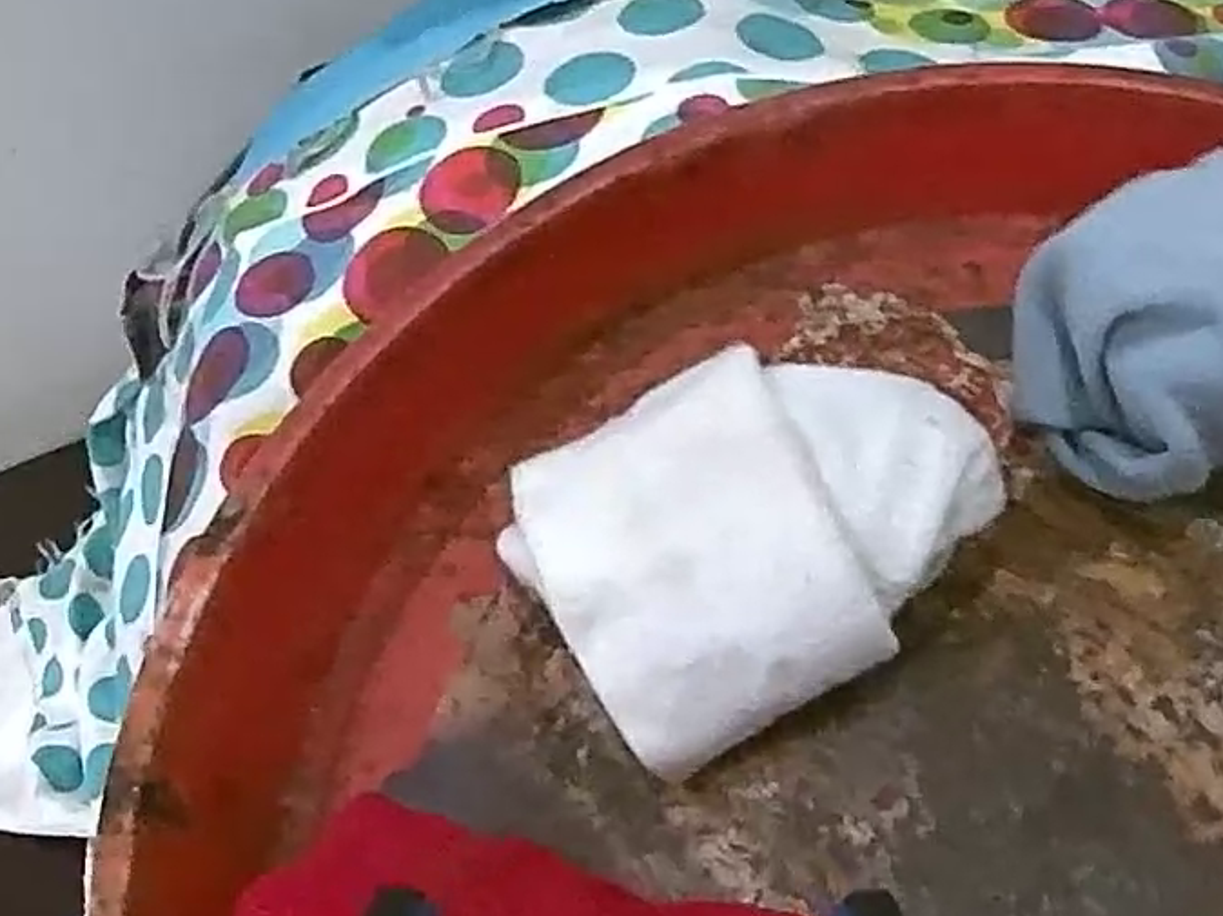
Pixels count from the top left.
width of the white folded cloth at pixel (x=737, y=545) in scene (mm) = 77
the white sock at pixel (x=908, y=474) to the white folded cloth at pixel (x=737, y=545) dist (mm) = 30
